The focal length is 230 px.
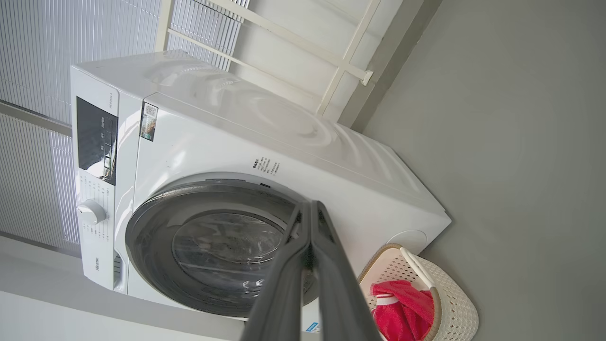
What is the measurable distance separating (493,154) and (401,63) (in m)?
0.726

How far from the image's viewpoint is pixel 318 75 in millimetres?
1311

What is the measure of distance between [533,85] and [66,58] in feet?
6.409

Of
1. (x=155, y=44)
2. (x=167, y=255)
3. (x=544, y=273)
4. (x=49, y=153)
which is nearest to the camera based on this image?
(x=544, y=273)

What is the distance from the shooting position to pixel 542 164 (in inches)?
16.56

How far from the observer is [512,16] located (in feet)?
1.901

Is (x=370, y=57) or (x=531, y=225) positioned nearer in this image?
(x=531, y=225)

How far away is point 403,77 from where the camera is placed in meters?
1.028

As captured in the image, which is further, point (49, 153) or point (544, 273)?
point (49, 153)

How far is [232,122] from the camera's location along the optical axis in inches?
17.55

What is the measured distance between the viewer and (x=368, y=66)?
1.274 meters

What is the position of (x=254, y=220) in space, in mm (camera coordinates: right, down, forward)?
(-104, 71, 521)

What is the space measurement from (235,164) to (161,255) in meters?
0.298

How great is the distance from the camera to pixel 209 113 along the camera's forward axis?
428 millimetres

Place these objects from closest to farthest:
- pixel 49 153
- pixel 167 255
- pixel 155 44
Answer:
pixel 167 255
pixel 155 44
pixel 49 153

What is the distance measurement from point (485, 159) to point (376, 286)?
393mm

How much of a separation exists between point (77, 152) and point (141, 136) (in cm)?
14.1

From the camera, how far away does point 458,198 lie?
1.885 feet

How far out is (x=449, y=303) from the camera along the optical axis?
402 millimetres

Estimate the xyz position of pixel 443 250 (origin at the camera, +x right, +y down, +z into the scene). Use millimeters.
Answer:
(348, 151, 560)

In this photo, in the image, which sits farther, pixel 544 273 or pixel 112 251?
pixel 112 251

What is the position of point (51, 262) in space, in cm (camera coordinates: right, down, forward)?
(-199.3, 59.2, 177.3)

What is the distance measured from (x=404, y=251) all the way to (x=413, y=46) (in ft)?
3.192
